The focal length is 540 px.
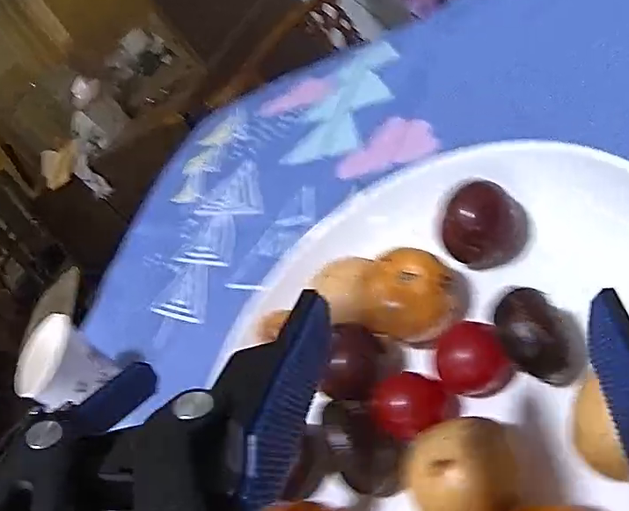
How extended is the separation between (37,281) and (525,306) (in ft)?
7.12

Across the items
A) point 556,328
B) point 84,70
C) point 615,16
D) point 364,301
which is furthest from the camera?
point 84,70

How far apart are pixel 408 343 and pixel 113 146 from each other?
1217 mm

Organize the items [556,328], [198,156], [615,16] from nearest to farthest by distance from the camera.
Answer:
[556,328], [615,16], [198,156]

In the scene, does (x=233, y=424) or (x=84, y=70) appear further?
(x=84, y=70)

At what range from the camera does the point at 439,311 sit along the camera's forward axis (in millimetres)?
231

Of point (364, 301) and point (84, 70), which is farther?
point (84, 70)

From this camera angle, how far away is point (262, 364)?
99 mm

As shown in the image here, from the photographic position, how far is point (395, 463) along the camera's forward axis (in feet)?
0.69

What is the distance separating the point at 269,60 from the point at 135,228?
606mm

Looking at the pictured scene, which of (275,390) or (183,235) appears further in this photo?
(183,235)

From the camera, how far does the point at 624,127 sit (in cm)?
24.5

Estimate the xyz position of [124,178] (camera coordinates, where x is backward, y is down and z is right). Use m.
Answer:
(-1.361, -0.178, -0.508)

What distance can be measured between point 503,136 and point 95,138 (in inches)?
51.34

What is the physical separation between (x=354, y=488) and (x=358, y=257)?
0.441 ft

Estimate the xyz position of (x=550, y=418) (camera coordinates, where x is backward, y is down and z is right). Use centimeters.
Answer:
(-19.2, 6.7, 8.8)

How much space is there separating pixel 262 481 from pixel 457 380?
141 millimetres

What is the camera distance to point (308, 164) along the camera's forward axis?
0.44 m

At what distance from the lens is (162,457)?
0.08m

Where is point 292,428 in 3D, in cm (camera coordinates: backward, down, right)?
(-9.7, 3.2, -0.5)

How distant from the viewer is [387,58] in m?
0.45

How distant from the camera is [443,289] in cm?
23.2

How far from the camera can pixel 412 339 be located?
240 mm
